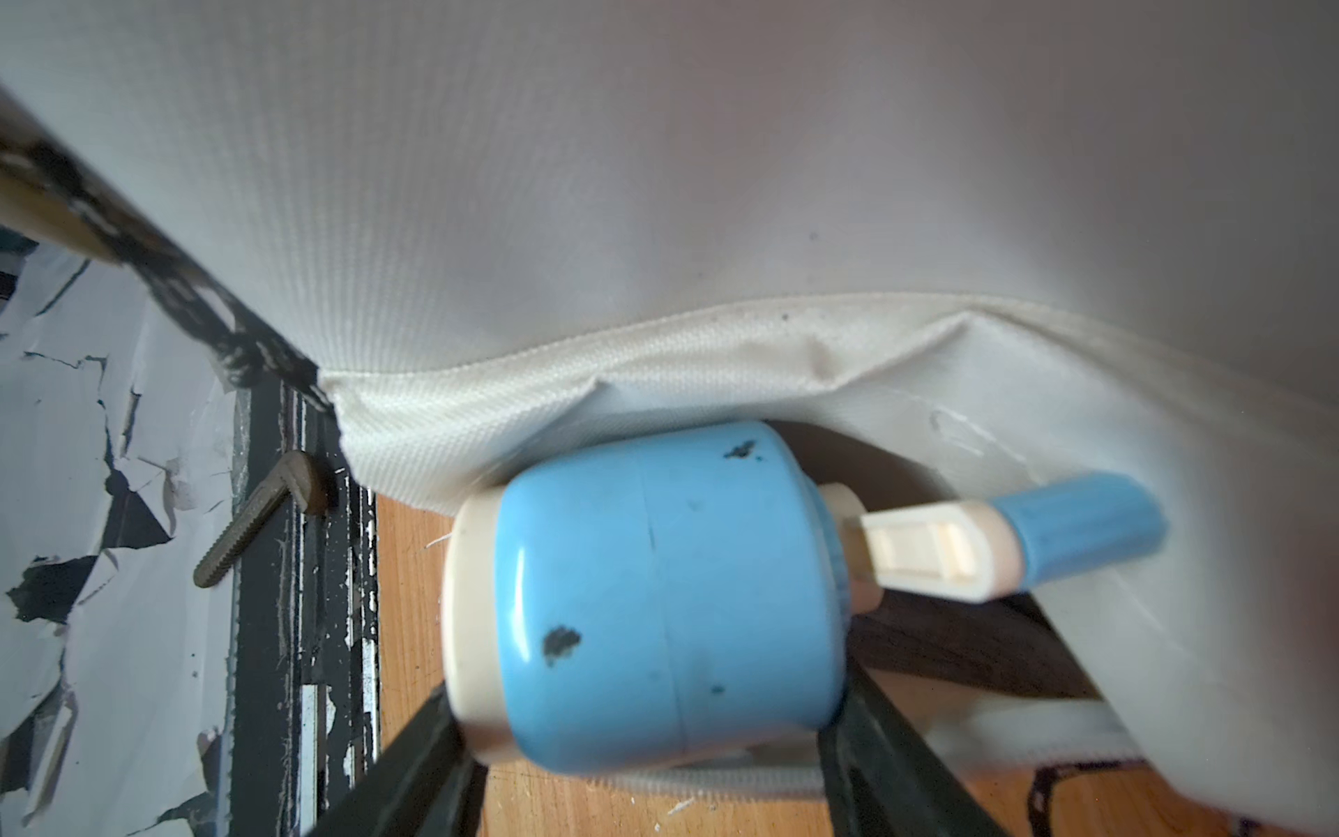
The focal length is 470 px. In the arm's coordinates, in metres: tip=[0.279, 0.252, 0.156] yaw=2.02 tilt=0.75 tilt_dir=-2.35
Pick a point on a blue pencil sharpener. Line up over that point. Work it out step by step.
Blue pencil sharpener: at (652, 601)
Going straight down, the gripper lands at: (659, 677)
Gap right in the picture ≈ 0.007 m
Gap up in the picture ≈ 0.018 m
Picture right, in the arm's axes = (cos(yaw), sin(yaw)) = (cos(2.02), sin(2.02)) = (-0.434, 0.901)
Picture up, in the arm's axes = (-sin(yaw), cos(yaw)) = (-0.901, -0.434)
Move = gap right × picture right + gap up × picture up = 0.007 × (-0.434, 0.901) + 0.018 × (-0.901, -0.434) = (-0.019, -0.002) m
Goal = tip + move = (0.279, 0.252) + (-0.019, -0.002) = (0.260, 0.250) m
Distance to move = √((-0.019)² + (-0.002)²) = 0.019 m
Lined up already (within 0.02 m)? 0.019 < 0.02, so yes
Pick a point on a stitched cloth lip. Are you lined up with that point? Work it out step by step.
Stitched cloth lip: at (652, 347)
Going straight down, the gripper lands at: (659, 677)
Gap right in the picture ≈ 0.009 m
Gap up in the picture ≈ 0.053 m
Picture right, in the arm's axes = (cos(yaw), sin(yaw)) = (cos(2.02), sin(2.02)) = (-0.434, 0.901)
Picture up, in the arm's axes = (-sin(yaw), cos(yaw)) = (-0.901, -0.434)
Move = gap right × picture right + gap up × picture up = 0.009 × (-0.434, 0.901) + 0.053 × (-0.901, -0.434) = (-0.052, -0.015) m
Goal = tip + move = (0.279, 0.252) + (-0.052, -0.015) = (0.227, 0.237) m
Distance to move = √((-0.052)² + (-0.015)²) = 0.054 m
Lined up (within 0.02 m)? 0.054 ≥ 0.02, so no
